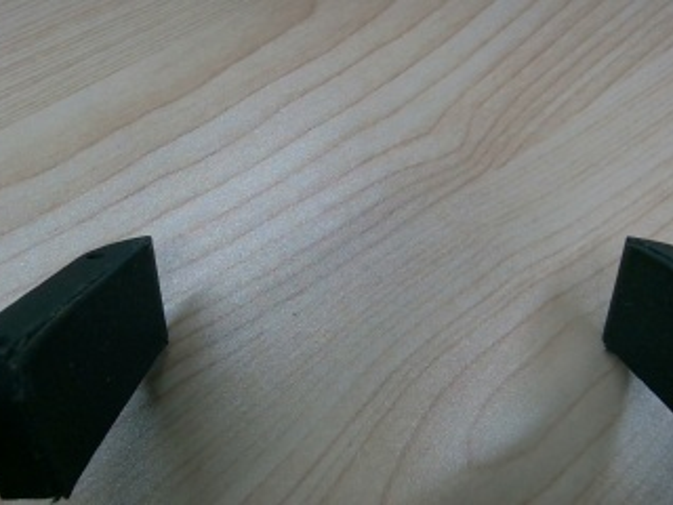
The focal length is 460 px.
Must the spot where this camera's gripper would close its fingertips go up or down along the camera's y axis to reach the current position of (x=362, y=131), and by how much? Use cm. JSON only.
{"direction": "up", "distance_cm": 3.7}

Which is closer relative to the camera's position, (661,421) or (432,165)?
(661,421)

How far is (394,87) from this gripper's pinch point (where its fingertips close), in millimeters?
52

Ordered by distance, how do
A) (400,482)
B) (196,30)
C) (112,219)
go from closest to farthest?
1. (400,482)
2. (112,219)
3. (196,30)

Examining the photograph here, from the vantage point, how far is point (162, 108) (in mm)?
119

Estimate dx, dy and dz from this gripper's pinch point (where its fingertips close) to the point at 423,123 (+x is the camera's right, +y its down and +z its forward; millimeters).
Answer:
(10, -40, 5)

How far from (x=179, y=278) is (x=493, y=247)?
70mm

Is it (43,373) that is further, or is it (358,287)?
(358,287)

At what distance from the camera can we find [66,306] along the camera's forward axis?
0.200 ft

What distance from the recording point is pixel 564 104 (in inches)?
4.71

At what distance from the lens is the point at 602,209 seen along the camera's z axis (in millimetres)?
107

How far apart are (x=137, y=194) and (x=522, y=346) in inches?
3.66

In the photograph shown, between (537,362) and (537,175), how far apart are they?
4.6 cm

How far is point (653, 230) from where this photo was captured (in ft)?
0.34

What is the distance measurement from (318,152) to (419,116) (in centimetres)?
2.8

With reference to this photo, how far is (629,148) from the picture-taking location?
0.11 meters

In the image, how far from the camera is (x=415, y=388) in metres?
0.09

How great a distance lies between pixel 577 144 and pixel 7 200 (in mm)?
140

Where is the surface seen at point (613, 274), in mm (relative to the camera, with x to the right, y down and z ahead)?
(62, 5, 100)

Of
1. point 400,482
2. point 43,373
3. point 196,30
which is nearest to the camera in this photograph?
point 43,373

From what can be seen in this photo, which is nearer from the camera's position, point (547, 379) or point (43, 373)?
point (43, 373)

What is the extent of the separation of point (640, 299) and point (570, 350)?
2.3cm

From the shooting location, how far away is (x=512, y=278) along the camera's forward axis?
10.0cm

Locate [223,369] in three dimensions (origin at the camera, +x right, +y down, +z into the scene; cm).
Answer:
(-2.3, 2.3, 9.2)

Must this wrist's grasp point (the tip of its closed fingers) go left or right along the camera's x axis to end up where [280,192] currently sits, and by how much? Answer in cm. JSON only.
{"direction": "left", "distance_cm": 2.6}

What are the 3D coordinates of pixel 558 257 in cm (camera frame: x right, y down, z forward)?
(5.0, 0.1, 10.2)

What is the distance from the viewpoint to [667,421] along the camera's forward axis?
0.286 ft
